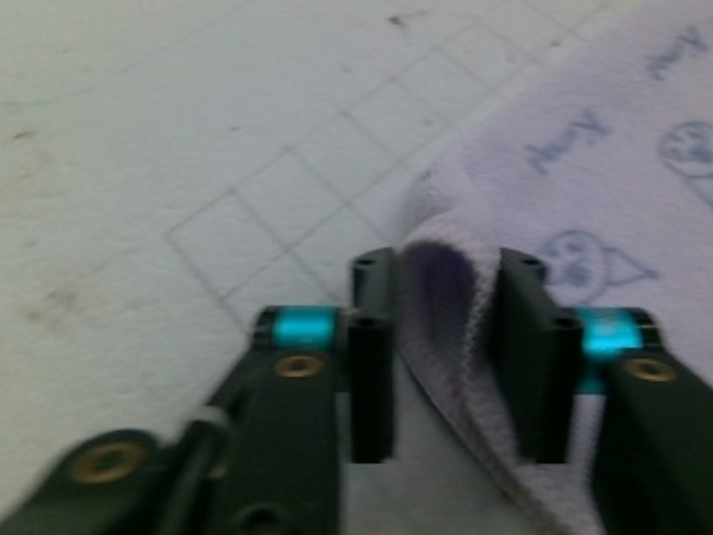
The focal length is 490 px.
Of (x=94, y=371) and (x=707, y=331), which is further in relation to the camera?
(x=94, y=371)

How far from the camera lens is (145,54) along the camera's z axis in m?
0.15

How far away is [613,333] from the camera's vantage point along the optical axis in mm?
72

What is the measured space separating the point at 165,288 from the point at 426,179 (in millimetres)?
68

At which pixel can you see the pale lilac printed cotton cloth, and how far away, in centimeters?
[638,168], 11.3 centimeters

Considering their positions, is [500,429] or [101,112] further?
[101,112]

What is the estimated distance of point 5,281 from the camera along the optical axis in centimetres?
12.1

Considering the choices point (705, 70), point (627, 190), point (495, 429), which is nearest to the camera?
point (495, 429)

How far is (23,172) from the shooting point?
13.5cm

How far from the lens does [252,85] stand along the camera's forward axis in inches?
5.73

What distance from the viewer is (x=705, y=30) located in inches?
5.70

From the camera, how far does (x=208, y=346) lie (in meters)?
0.11

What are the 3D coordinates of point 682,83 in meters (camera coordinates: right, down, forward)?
(0.094, -0.053, 0.131)

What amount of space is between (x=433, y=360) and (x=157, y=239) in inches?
3.03

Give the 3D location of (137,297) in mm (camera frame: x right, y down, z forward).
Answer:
(-51, 7, 118)

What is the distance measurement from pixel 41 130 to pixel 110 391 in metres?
0.08

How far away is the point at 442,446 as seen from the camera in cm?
9.8

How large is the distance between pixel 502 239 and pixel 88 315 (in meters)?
0.10
